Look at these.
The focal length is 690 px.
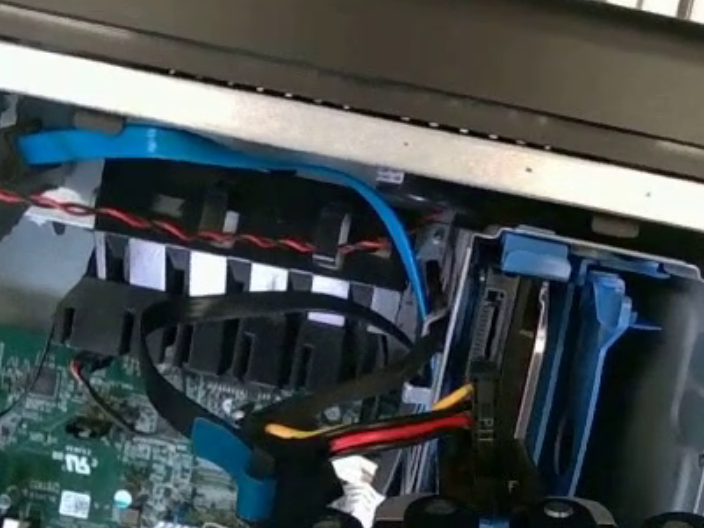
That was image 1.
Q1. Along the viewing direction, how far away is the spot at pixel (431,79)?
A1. About 15.4 cm

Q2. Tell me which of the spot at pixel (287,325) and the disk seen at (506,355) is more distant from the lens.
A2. The spot at pixel (287,325)

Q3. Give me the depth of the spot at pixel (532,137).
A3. About 15.4 cm

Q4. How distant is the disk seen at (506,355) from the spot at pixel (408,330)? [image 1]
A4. About 6.1 cm

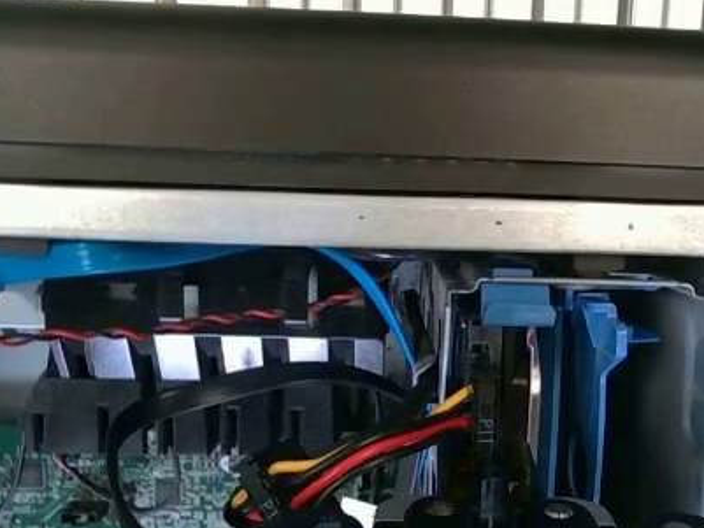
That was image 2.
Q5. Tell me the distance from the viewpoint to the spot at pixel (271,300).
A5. About 21.3 cm

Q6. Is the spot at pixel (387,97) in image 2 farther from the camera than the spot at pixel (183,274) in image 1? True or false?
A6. False

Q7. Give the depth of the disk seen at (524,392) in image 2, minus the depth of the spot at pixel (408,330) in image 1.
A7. -6.8 cm

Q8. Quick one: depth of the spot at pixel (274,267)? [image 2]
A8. About 21.3 cm

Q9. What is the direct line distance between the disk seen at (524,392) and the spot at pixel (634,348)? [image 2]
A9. About 5.5 cm

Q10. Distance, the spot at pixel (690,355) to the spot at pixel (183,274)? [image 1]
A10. About 16.6 cm

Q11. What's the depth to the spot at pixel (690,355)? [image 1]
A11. About 19.4 cm

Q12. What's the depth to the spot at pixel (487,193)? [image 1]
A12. About 17.8 cm

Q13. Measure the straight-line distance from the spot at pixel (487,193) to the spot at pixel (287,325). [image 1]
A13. About 9.4 cm

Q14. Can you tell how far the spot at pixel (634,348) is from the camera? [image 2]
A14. About 19.9 cm

